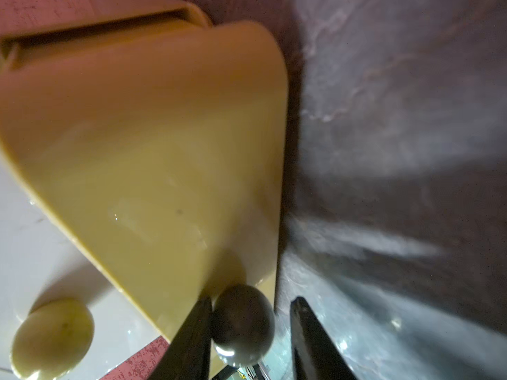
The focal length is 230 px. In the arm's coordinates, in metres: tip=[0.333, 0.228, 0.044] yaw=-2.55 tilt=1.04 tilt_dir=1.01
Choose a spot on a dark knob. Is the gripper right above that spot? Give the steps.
Dark knob: at (241, 326)
Going straight down, the gripper lands at: (249, 312)
Offset right in the picture ≈ 0.004 m
Offset up in the picture ≈ 0.007 m, ignoring height (the point only appears below the landing spot because of the viewpoint)
Picture right, in the arm's axes = (cos(yaw), sin(yaw)) = (cos(-2.55), sin(-2.55)) = (-0.830, -0.558)
Picture up, in the arm's axes = (-sin(yaw), cos(yaw)) = (0.558, -0.830)
Move = offset right × picture right + offset up × picture up = 0.004 × (-0.830, -0.558) + 0.007 × (0.558, -0.830) = (0.001, -0.008) m
Target = tip + move = (0.333, 0.228) + (0.001, -0.008) = (0.334, 0.220) m
Length of the move = √(0.001² + (-0.008)²) = 0.008 m
Lined up (within 0.02 m)? 0.008 < 0.02, so yes
